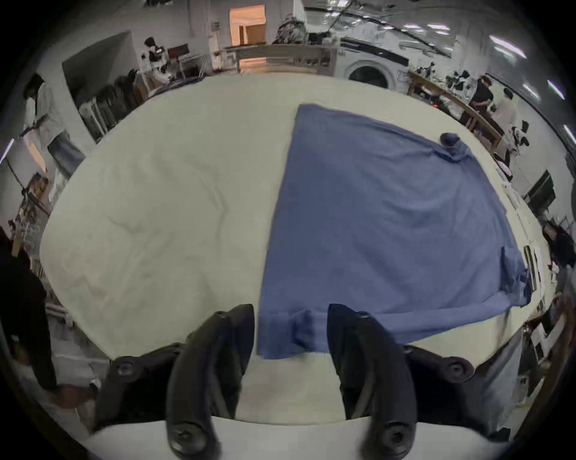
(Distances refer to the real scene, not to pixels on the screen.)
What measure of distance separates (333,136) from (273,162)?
13.4 centimetres

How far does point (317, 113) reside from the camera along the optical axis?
1.046 feet

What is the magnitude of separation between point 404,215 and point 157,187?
369 millimetres

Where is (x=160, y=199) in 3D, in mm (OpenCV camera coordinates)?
(-184, -45, 198)

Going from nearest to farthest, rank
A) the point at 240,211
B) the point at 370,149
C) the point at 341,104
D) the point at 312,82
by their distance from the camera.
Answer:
the point at 240,211 → the point at 370,149 → the point at 341,104 → the point at 312,82

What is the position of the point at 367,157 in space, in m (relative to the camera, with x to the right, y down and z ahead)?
(0.133, -0.122, 0.251)

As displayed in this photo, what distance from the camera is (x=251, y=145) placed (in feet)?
0.806

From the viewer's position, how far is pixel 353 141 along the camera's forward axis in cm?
27.0

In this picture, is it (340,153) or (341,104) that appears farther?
(341,104)

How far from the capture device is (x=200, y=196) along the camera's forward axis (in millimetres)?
201

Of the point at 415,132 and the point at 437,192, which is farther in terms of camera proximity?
the point at 415,132

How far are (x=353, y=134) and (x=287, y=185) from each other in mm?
195

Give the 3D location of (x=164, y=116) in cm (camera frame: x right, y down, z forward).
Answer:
(-35.1, -32.7, 32.8)

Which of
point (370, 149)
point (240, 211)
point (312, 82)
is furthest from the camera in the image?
point (312, 82)

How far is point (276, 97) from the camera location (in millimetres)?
367

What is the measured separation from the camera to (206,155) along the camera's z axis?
233mm

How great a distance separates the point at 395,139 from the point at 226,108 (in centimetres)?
39.4

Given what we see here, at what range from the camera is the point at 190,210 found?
7.66 inches

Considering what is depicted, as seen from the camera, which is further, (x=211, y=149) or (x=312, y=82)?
(x=312, y=82)

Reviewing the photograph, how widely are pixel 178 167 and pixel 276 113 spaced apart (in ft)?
0.742

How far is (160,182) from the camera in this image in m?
0.208

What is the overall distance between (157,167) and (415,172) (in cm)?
45.8

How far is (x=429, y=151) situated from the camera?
28.5 cm
